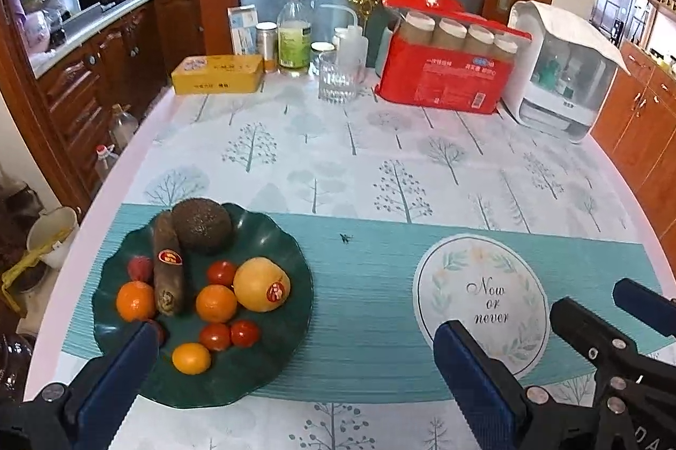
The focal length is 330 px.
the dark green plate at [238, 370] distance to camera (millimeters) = 286
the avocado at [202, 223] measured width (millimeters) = 62
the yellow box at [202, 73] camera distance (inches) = 24
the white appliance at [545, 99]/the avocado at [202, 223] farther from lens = white appliance
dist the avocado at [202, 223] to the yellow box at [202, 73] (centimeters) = 41
